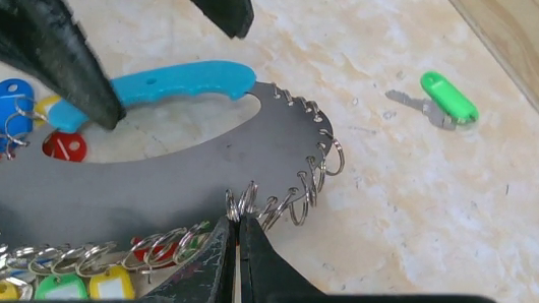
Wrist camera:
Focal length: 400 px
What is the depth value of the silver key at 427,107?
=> 11.0 inches
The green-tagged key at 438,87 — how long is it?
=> 1.9 inches
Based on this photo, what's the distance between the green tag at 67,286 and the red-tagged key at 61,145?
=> 3.1 inches
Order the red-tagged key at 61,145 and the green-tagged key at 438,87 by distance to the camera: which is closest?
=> The red-tagged key
